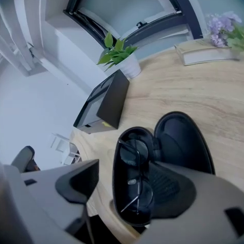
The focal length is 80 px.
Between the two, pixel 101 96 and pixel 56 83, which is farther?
pixel 56 83

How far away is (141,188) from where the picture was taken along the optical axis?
95 mm

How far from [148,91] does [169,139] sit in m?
0.175

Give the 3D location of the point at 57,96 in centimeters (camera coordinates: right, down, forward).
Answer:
(-135.0, -52.9, 132.8)

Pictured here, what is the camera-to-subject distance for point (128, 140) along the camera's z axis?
14.9 centimetres

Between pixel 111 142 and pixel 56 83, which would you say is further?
pixel 56 83

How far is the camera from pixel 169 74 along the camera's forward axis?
0.681 ft

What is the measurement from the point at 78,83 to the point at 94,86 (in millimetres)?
328

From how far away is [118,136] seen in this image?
21.9cm

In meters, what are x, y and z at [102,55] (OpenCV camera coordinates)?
(-0.089, -0.301, 0.289)

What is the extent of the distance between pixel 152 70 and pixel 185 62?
5.46 inches

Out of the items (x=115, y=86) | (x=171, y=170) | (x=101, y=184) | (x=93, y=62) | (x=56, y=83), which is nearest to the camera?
(x=171, y=170)

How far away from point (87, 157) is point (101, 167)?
0.098m

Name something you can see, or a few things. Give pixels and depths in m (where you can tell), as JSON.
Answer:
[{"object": "open black glasses case", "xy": [138, 147]}, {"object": "empty lid", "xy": [184, 142], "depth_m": 0.092}, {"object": "dark-framed glasses", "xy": [135, 186]}]

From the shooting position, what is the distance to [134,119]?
213 millimetres

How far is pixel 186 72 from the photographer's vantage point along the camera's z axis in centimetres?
16.8

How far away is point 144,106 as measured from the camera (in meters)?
0.212

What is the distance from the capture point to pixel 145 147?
0.129 m
